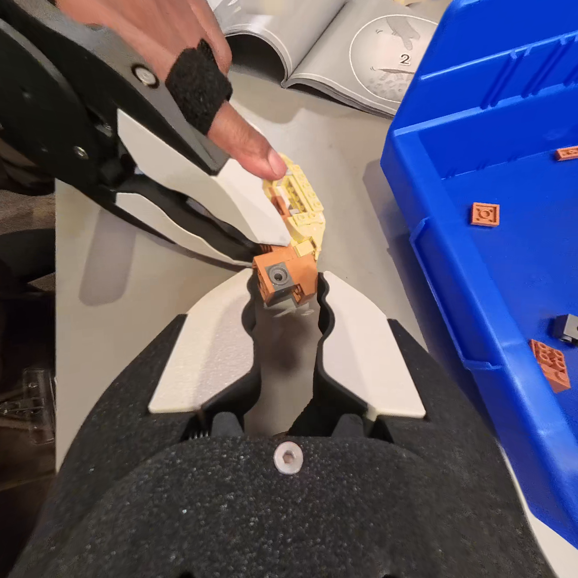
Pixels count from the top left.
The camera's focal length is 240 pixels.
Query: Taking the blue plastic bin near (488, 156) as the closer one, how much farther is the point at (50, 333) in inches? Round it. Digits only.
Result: 2
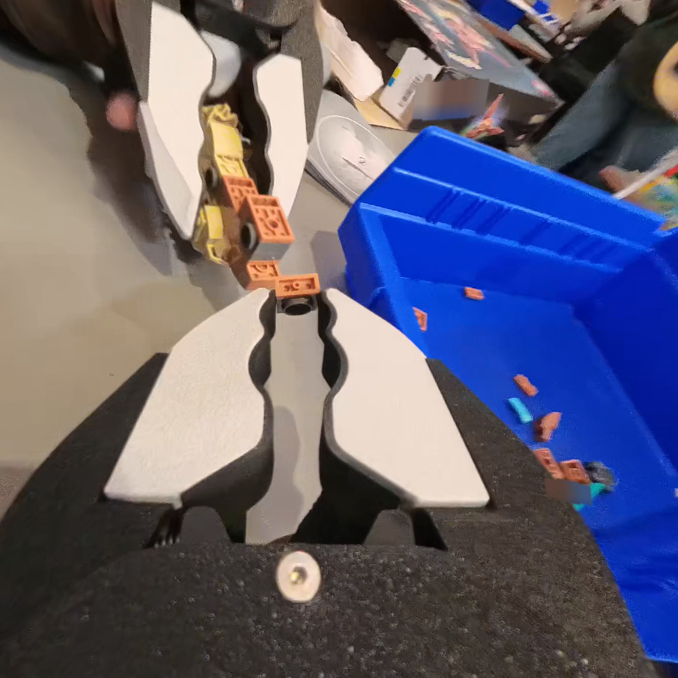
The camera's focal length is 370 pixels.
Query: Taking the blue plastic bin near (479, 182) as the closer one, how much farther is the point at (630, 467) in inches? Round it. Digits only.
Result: 3
